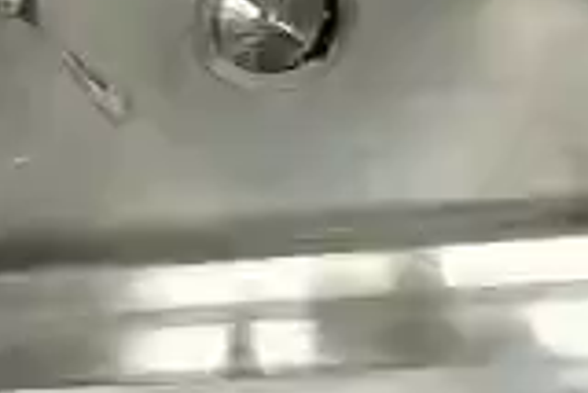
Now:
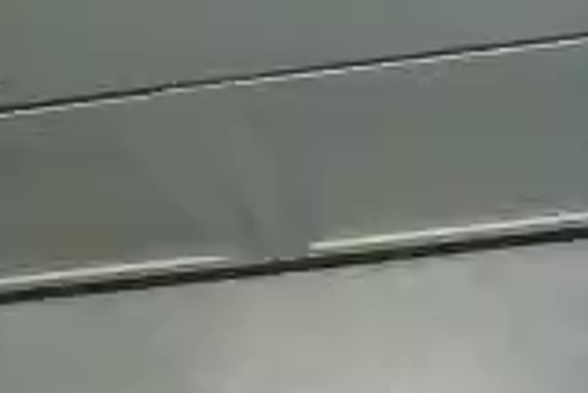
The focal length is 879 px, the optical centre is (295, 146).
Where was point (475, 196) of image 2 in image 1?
hidden
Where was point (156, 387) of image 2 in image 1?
out of view
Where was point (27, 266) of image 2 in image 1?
out of view
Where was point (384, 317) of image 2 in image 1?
out of view
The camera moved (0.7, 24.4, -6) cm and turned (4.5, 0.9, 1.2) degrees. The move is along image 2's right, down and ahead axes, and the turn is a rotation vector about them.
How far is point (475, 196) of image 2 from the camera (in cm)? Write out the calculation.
In image 1: hidden, so can't triangulate
Depth by eye ≈ 90.1 cm
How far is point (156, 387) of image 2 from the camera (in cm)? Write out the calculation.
In image 1: out of view, so can't triangulate
Depth by eye ≈ 108.0 cm
